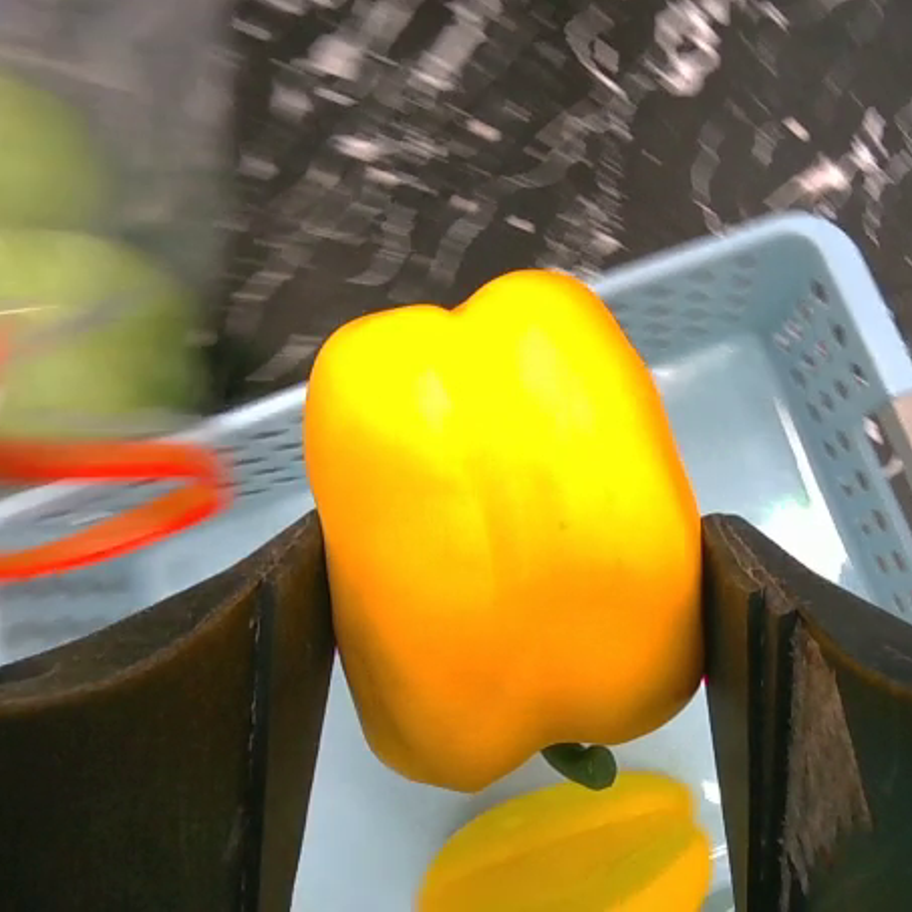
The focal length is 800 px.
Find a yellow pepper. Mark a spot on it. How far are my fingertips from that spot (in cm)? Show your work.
Where the fingertips would meet: pixel (530, 525), depth: about 14.9 cm
Yellow pepper: pixel (506, 504), depth: about 11.4 cm
Ahead = object depth - fingertip depth = 11.4 - 14.9 = -3.5 cm
Right of the fingertips: about -0.1 cm
Down from the fingertips: about -0.7 cm
Distance = sqrt(ahead^2 + right^2 + down^2) = sqrt((-3.5)^2 + (-0.1)^2 + (-0.7)^2) = 3.6 cm
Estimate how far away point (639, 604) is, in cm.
11.9
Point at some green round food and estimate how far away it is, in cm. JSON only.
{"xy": [15, 162], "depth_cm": 29.5}
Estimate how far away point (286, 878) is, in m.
0.100
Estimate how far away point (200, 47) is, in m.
0.367
